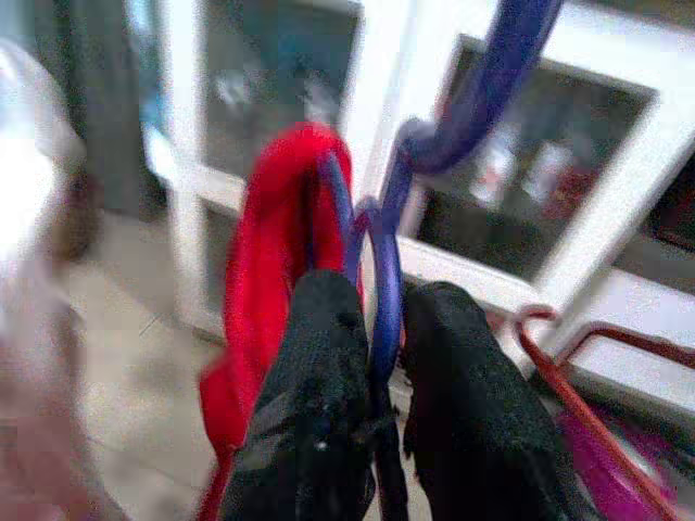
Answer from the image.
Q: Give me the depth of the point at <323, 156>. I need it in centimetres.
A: Maybe 15.8 cm.
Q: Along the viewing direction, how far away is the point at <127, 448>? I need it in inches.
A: It's 32.1 in away.
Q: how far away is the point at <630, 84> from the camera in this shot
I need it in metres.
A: Somewhere near 0.526 m.
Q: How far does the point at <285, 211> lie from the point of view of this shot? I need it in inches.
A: 6.8 in.
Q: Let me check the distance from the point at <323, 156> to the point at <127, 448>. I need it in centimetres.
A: Estimated: 86.5 cm.
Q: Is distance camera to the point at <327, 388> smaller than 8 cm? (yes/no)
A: Yes.
